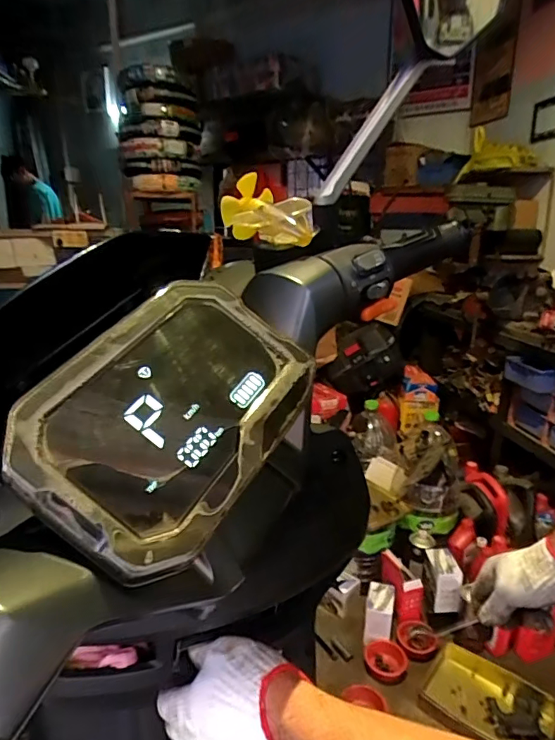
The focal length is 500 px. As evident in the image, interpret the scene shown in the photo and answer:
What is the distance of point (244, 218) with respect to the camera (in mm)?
384

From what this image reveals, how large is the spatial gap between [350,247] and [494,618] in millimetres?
436

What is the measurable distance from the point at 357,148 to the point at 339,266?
9.6cm

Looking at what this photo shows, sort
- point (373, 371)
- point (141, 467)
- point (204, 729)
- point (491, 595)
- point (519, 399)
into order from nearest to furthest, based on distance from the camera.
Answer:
point (141, 467)
point (204, 729)
point (491, 595)
point (519, 399)
point (373, 371)

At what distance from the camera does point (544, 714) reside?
4.485 ft

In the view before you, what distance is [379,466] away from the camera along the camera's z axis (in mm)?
2187

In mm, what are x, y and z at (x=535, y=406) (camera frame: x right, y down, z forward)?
(1077, 151, 2074)

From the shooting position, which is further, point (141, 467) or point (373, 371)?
point (373, 371)

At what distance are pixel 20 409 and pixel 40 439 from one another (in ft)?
0.056

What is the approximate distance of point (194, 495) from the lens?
25.1 cm

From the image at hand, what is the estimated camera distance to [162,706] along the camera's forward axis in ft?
1.305

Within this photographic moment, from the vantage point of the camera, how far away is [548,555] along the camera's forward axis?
1.660 feet

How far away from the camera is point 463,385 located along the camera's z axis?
2551 millimetres

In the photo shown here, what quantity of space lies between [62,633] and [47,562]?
0.031m

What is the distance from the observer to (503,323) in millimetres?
2218

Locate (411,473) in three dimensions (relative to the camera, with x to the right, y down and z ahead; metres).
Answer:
(0.539, 0.417, 1.996)

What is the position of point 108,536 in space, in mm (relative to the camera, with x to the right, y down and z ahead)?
(-76, 75, 224)

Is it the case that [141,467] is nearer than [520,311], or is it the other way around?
[141,467]

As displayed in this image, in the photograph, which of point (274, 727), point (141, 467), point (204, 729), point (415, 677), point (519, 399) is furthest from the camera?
point (519, 399)

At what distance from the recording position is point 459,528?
1.869m

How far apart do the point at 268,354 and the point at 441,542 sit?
1.800 m

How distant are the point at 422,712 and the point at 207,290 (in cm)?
151.9

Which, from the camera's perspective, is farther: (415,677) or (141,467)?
(415,677)
